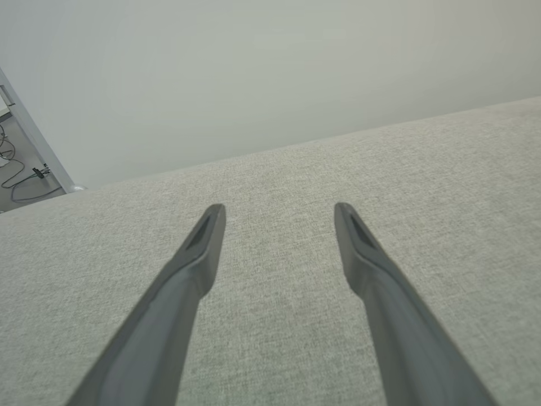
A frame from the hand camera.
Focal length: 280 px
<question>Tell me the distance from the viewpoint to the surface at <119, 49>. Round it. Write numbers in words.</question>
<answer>forty-two centimetres</answer>
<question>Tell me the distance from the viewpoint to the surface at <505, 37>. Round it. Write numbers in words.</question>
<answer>forty-six centimetres</answer>
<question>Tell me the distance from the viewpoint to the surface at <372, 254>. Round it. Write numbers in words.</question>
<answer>eight centimetres</answer>
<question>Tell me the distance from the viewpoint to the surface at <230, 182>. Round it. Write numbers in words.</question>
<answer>twenty-five centimetres</answer>
